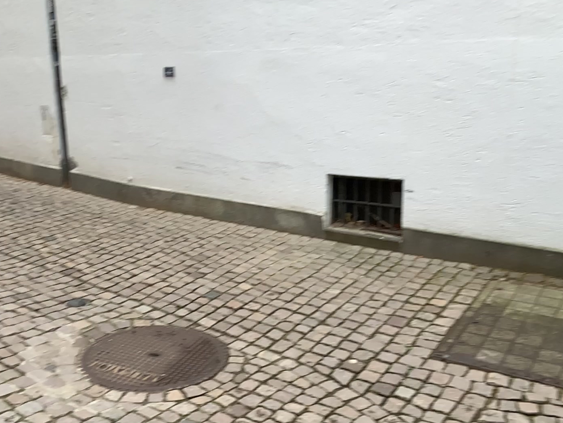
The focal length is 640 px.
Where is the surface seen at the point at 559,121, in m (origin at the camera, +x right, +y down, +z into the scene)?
(1.67, -0.54, 3.88)

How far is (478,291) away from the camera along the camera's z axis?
3.91 metres

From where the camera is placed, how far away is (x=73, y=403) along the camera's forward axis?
2734 millimetres

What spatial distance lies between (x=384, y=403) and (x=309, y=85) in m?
2.65

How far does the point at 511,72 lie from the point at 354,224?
1.60m

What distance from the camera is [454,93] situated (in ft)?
13.8

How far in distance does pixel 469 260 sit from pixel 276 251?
135 centimetres

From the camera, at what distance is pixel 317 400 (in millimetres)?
2836

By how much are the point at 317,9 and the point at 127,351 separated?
9.02ft

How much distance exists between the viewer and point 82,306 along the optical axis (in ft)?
12.5

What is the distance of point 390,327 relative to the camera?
139 inches

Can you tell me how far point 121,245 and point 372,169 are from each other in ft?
6.42

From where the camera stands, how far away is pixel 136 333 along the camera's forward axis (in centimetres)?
349

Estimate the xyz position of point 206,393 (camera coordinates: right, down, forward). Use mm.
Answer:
(-338, 818, 2868)

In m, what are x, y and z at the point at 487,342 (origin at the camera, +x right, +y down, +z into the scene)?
(1.06, 0.67, 3.30)

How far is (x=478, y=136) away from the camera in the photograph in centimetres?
416

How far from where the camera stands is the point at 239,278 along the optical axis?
425 cm

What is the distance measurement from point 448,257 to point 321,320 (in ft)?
4.07
